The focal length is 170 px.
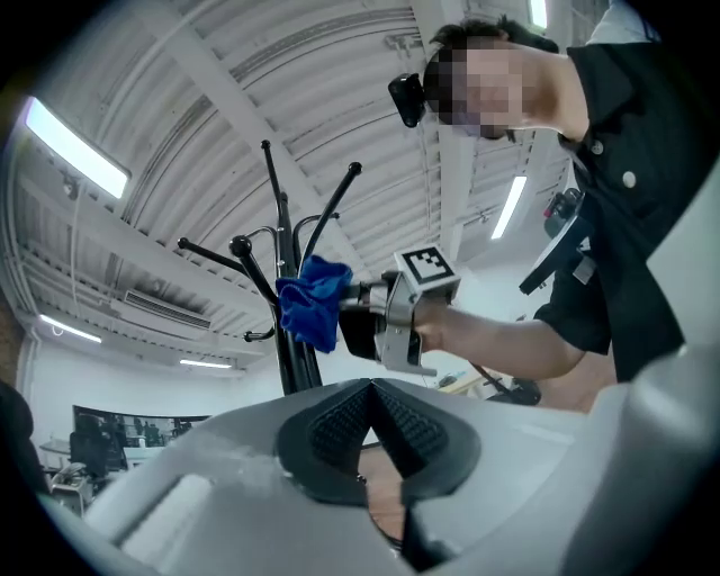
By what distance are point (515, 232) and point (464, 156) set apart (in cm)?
313.1

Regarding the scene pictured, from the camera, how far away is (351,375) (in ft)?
10.531

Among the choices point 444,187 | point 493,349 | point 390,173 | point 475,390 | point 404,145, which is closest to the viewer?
point 493,349

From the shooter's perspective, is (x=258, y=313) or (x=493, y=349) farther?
(x=258, y=313)

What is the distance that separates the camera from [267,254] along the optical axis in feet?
6.442

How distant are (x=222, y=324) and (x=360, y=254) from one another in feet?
9.978

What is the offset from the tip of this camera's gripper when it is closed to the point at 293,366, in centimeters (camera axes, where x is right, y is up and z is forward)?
(-9.5, -3.1, 7.2)

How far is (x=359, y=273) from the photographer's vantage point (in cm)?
250.9

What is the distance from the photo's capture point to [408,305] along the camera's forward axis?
18.0 centimetres

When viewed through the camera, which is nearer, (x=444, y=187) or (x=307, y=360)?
(x=307, y=360)

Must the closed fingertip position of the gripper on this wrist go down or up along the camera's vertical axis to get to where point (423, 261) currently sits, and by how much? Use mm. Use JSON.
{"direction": "up", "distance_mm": 94}

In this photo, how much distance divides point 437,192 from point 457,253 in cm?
138.3

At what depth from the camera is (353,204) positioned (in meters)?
1.852

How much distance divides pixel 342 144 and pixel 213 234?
1.623 metres

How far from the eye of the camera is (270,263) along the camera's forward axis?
6.912 feet

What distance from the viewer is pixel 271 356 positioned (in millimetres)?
3818

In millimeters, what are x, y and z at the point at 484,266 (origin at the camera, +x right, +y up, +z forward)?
(2460, 601, 3133)

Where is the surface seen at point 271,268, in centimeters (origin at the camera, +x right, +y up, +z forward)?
(-133.4, 36.9, 218.2)

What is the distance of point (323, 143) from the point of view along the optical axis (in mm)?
1188

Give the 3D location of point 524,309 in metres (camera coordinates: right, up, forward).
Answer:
(3.014, -0.293, 2.549)

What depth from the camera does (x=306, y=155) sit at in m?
1.229

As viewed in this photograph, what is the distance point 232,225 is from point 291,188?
0.844 metres

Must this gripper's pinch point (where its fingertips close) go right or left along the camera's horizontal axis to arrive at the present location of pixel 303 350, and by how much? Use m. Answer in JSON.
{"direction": "left", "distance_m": 0.086}

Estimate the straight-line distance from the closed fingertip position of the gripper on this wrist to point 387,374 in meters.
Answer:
3.302

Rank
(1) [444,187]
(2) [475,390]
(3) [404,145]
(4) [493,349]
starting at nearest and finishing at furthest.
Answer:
(4) [493,349]
(3) [404,145]
(1) [444,187]
(2) [475,390]

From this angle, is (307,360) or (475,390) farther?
(475,390)

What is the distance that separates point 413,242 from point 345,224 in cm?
134.8
